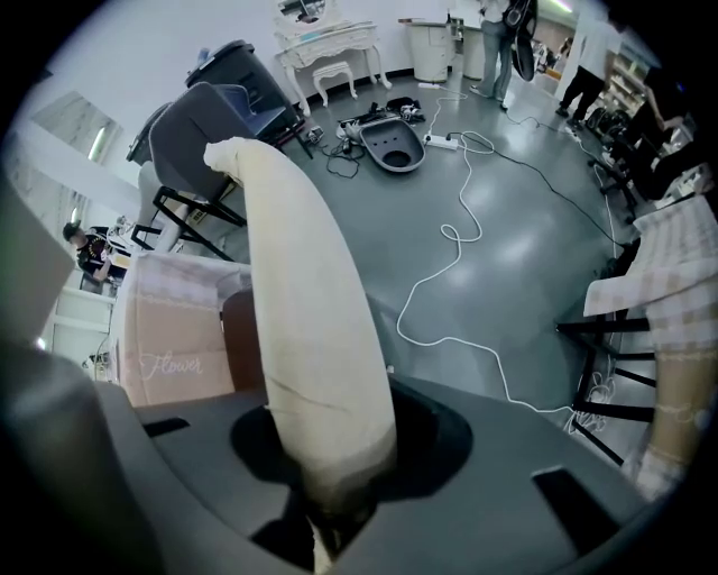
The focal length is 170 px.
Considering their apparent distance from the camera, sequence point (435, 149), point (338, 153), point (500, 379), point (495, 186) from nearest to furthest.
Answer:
point (500, 379) < point (495, 186) < point (435, 149) < point (338, 153)

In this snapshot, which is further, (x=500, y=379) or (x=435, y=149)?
(x=435, y=149)

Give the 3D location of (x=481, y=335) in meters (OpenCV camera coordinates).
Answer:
(0.514, 0.180, 0.583)

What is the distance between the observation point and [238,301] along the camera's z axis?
1.185 feet

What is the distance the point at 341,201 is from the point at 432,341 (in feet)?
2.792

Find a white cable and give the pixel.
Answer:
(407,301)

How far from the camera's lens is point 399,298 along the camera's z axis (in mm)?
700

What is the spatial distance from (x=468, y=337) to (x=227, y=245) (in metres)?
1.594

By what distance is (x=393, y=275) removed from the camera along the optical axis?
2.387 feet

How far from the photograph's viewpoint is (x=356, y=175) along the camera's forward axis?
91.0cm

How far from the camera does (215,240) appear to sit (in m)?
1.128

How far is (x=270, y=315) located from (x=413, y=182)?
1021 millimetres

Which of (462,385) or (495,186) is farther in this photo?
(495,186)

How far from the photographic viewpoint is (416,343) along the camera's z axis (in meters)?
0.645

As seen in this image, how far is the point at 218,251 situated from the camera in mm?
846

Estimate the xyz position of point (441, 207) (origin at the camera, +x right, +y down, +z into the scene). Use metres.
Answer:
(0.428, -0.417, 0.740)

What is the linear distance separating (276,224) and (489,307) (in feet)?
2.627

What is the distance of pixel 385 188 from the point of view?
2.760ft
